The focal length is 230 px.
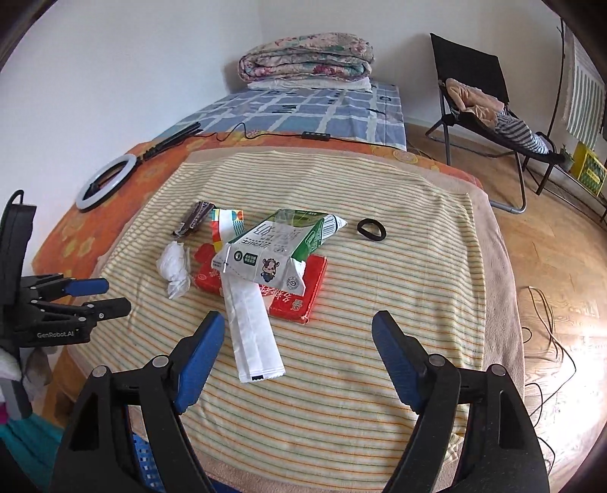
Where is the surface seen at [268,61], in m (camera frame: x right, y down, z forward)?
(-0.159, -1.020, 0.937)

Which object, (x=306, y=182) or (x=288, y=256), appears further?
(x=306, y=182)

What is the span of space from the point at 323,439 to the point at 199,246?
27.7cm

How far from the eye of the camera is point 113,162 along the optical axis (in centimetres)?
56.9

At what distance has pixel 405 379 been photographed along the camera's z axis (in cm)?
7.3

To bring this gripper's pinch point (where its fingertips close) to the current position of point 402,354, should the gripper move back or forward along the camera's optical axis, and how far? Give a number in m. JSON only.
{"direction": "back", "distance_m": 0.050}

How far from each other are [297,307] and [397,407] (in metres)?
0.140

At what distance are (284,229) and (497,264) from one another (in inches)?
12.59

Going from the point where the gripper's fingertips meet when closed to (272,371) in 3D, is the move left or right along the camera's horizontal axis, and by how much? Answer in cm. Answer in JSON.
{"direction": "left", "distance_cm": 2.3}

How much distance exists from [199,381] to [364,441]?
0.172 metres

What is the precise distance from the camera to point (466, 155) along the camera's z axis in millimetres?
1105

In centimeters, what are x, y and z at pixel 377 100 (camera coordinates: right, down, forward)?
(35.8, -68.6, 85.2)

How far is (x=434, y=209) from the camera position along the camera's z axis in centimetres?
31.8

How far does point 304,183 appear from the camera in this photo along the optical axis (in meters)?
0.364

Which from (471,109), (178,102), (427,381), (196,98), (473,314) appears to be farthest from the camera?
(196,98)

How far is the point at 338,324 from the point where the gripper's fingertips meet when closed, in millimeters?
112

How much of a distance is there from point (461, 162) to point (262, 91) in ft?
3.951

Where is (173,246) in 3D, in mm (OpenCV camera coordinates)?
(-158, -7, 264)

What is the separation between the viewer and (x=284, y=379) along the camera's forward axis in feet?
0.638

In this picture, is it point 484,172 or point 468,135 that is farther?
point 468,135

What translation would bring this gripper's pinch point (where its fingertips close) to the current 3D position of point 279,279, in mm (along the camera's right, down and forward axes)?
(-16, -14, 62)

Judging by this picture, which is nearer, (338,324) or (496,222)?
(338,324)

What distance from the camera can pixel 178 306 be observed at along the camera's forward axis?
249 millimetres

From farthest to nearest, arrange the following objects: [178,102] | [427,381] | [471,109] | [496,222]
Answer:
[178,102] → [471,109] → [496,222] → [427,381]

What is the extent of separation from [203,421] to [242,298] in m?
0.136

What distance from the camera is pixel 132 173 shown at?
0.524 m

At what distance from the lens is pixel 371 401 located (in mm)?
175
